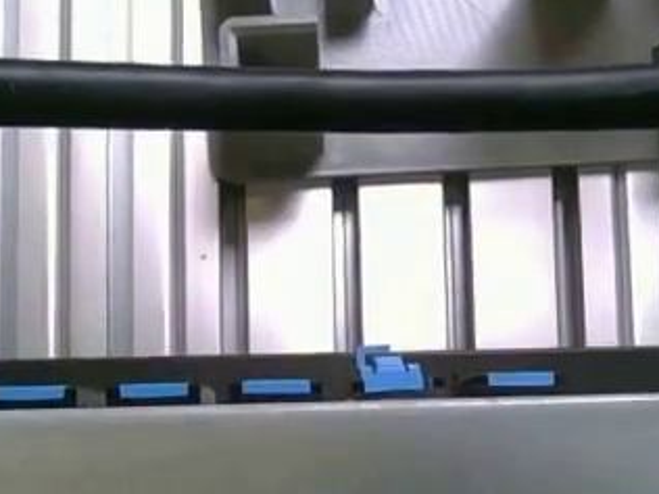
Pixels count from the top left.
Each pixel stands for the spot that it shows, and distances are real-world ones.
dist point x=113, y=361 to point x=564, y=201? 0.166 m
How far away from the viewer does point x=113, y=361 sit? 0.269 m
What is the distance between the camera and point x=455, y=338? 0.285 m
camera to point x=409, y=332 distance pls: 0.284 m
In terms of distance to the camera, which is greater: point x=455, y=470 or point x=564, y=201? point x=564, y=201
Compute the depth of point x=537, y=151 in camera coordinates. 0.295 m
